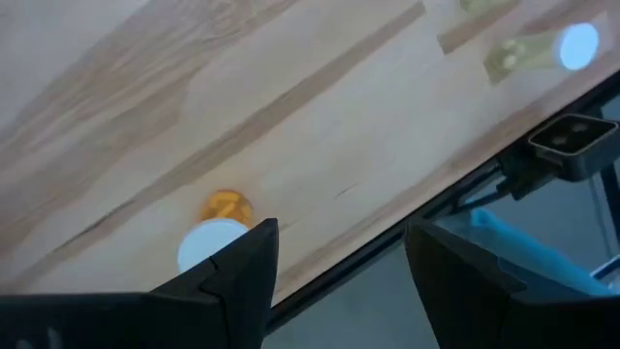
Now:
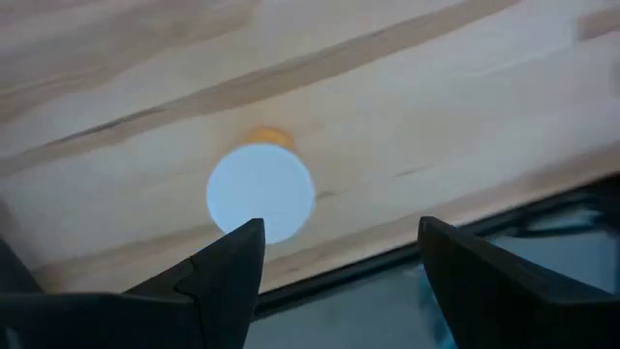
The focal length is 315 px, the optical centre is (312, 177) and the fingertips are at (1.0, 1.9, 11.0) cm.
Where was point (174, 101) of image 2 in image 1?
[142, 191]
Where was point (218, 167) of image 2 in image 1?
[184, 242]
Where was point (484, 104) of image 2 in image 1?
[390, 120]
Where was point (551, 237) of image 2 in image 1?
[475, 207]
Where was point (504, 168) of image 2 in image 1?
[424, 163]
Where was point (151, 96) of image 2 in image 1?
[122, 193]
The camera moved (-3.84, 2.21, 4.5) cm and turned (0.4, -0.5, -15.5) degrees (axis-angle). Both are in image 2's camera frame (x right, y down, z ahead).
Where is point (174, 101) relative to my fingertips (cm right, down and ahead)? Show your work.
Match in image 1: (142, 191)
Lens distortion: small
With the camera's turn undone = (142, 191) rotated by (-0.4, 0.5, 15.5) degrees = (148, 148)
Disparity in y = 148 - 101 = 47 px
Pixels from centre = 148 - 177 = -29 px
Depth = (focal length * move down - pixels from centre * move ahead) / disparity = (315 * 2.21 - (-29) * 4.5) / 47 = (696.15 - (-130.5)) / 47 = 826.65 / 47 = 17.6 cm
Right of the camera = (x - centre x) * depth / focal length = (174 - 312) * 17.6 / 315 = -7.7 cm
Down from the camera = (y - centre y) * depth / focal length = (101 - 177) * 17.6 / 315 = -4.2 cm
Offset = (right, down, depth) - fingertips = (-7.7, -4.2, 17.6) - (1.0, 1.9, 11.0) = (-8.7, -6.1, 6.6) cm
Between the fingers? no
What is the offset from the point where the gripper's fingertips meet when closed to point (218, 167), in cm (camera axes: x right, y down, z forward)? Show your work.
Match in image 1: (184, 242)
Lens distortion: small
With the camera's turn undone = (184, 242) rotated by (-0.4, 0.5, 15.5) degrees = (174, 208)
Disparity in x = 174 - 218 = -44 px
Pixels from centre = 174 - 312 = -138 px
Depth = (focal length * move right - pixels from centre * move ahead) / disparity = (315 * (-3.84) - (-138) * 4.5) / (-44) = (-1209.6 - (-621)) / (-44) = -588.6 / (-44) = 13.4 cm
Right of the camera = (x - centre x) * depth / focal length = (218 - 312) * 13.4 / 315 = -4.0 cm
Down from the camera = (y - centre y) * depth / focal length = (167 - 177) * 13.4 / 315 = -0.4 cm
Offset = (right, down, depth) - fingertips = (-4.0, -0.4, 13.4) - (1.0, 1.9, 11.0) = (-5.0, -2.3, 2.4) cm
Between the fingers? no
